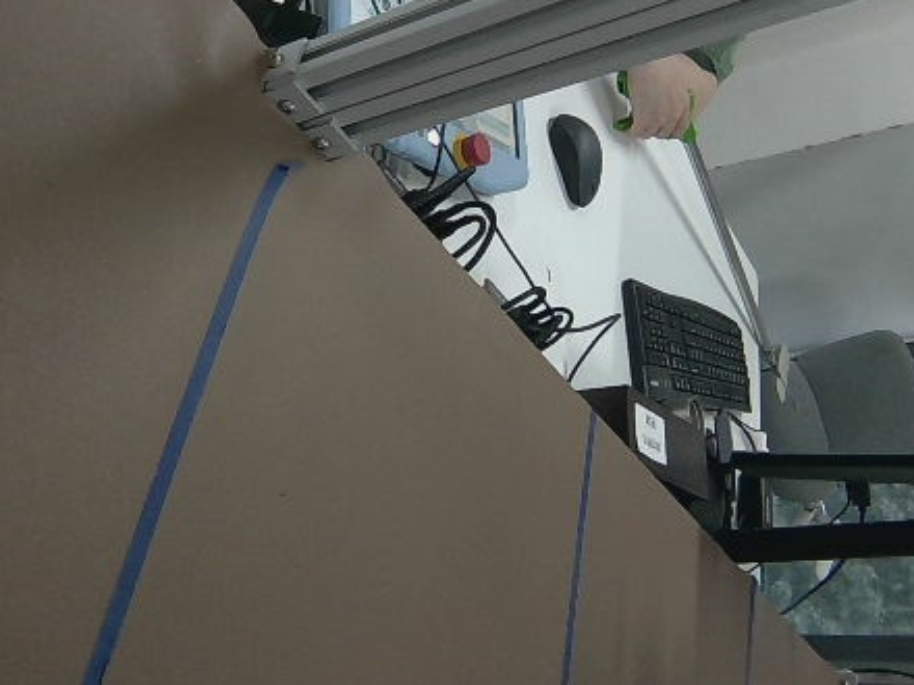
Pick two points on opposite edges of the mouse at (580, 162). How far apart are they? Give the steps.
Physical span ≈ 10.1 cm
Edge pixels: (566, 115), (592, 198)
Apparent span = sqrt((592 - 566)^2 + (198 - 115)^2) = 87 px
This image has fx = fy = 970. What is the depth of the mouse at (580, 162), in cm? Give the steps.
Depth = focal length * physical span / apparent span = 970 * 10.1 / 87 = 112.6 cm
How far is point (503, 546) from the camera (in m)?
0.649
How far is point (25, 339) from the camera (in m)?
0.380
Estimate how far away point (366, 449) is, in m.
0.546
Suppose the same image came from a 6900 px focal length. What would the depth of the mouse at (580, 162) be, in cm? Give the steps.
Depth = focal length * physical span / apparent span = 6900 * 10.1 / 87 = 801.0 cm
